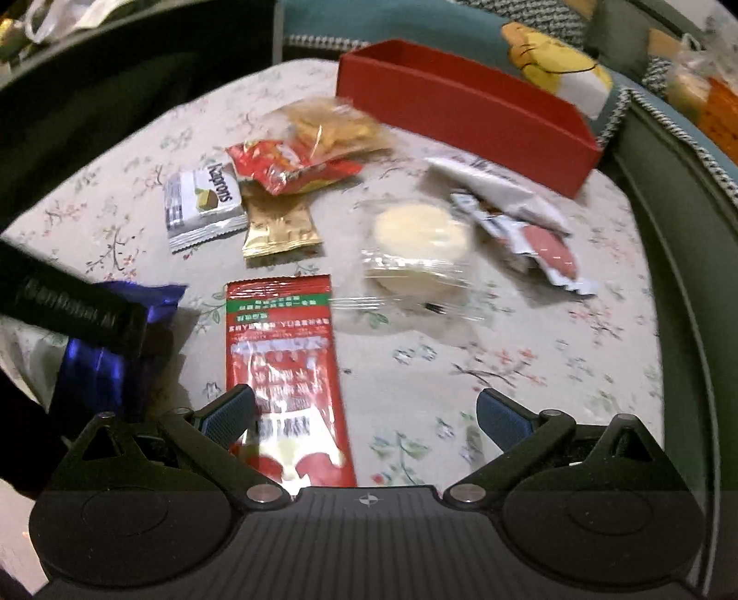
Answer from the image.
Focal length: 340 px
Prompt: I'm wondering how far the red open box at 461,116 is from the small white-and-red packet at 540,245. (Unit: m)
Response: The distance is about 0.158 metres.

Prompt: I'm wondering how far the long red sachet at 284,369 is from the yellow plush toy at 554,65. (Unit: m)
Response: The distance is about 0.642 metres.

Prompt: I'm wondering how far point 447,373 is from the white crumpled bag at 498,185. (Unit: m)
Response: The distance is about 0.152 metres.

